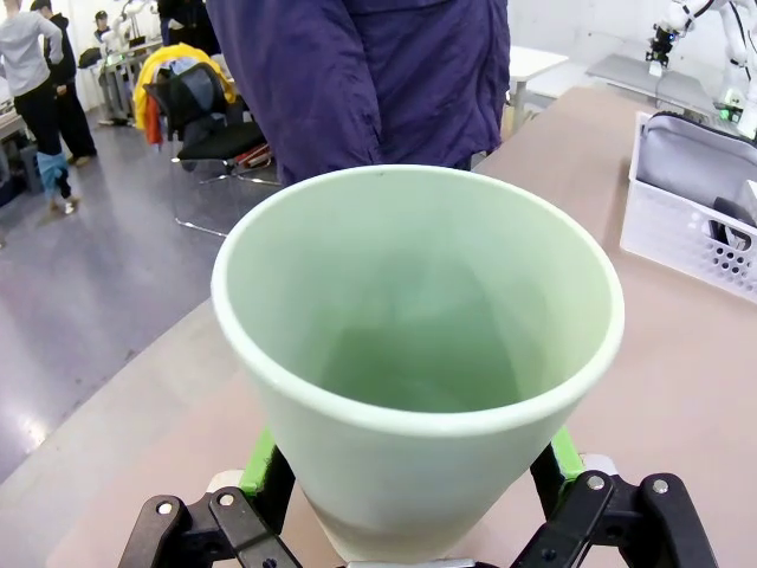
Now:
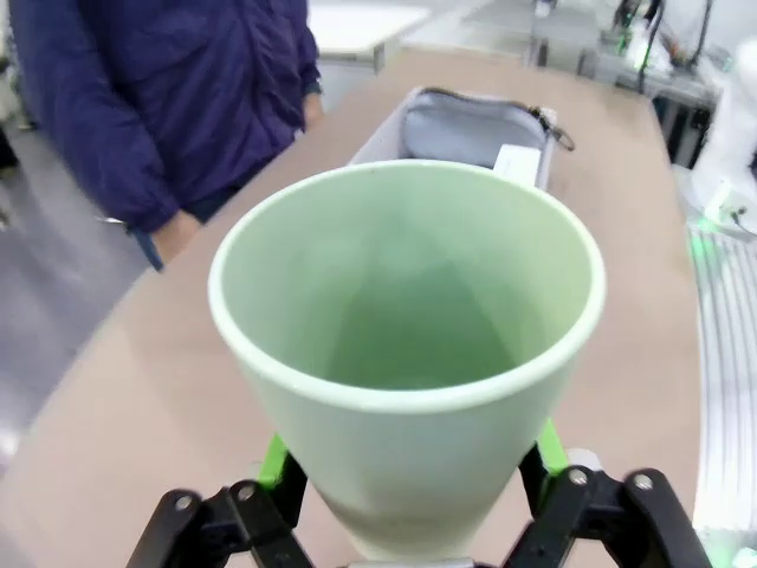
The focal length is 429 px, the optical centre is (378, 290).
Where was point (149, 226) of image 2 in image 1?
hidden
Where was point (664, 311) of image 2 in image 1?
out of view
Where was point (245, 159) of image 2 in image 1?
[461, 146]
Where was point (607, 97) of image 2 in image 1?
out of view
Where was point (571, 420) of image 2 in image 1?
out of view
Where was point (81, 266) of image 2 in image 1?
[153, 267]
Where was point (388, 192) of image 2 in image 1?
moved
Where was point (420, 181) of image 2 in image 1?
moved
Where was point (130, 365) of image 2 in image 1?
hidden
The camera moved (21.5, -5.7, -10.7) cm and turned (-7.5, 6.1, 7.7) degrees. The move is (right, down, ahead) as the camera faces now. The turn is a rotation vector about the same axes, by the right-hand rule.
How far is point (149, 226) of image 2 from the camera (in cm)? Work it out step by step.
In image 1: hidden, so can't triangulate
Estimated depth ≈ 49.8 cm
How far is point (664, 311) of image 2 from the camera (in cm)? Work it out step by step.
In image 1: out of view, so can't triangulate
Estimated depth ≈ 39.4 cm
